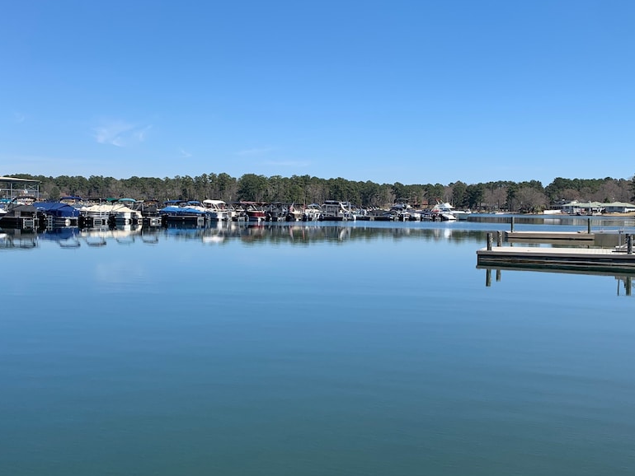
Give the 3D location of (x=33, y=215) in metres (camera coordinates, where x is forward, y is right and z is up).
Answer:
(69.78, -29.22, 2.35)

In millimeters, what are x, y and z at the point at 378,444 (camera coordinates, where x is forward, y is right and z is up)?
(8041, 740, -2497)

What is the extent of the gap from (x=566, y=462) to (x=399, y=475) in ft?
6.45

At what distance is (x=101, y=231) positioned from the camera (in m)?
73.9

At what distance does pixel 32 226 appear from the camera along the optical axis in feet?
228

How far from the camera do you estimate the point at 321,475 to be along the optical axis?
7171 millimetres

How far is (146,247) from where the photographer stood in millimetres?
45482

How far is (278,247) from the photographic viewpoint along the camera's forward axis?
149 ft

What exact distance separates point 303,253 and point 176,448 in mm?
32488

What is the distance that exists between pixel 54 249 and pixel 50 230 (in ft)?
108

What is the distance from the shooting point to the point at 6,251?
39.6m

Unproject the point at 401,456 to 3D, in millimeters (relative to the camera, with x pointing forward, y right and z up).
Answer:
(7645, 970, -2520)

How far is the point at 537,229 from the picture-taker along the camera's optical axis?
76.1m

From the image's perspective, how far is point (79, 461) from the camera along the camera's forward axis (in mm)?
7577

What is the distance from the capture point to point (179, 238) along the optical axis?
58001mm
